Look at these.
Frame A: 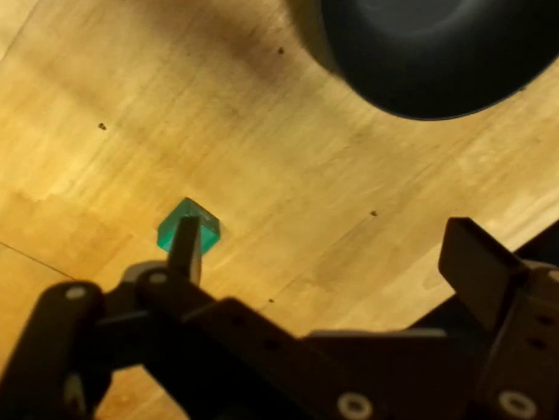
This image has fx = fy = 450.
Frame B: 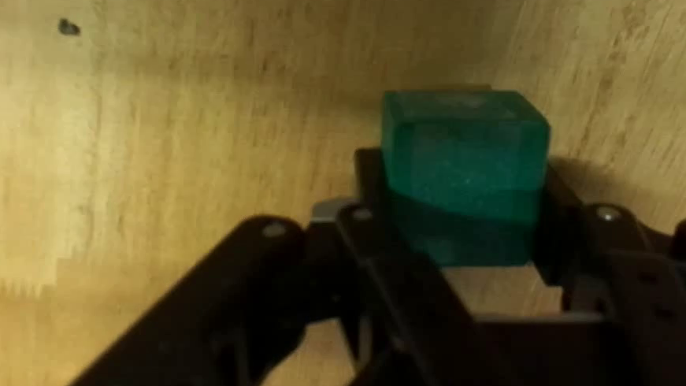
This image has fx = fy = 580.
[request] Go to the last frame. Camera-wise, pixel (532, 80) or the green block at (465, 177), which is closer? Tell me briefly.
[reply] The green block at (465, 177), I think.
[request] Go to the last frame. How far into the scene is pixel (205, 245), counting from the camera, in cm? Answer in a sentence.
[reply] The depth is 19.0 cm.
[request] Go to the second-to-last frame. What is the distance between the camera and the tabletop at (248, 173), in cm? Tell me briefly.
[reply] Maybe 38.8 cm.
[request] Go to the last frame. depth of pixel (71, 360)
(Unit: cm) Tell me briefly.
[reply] Roughly 20.5 cm.
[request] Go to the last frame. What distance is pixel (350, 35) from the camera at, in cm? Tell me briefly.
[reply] Looks like 16.7 cm.
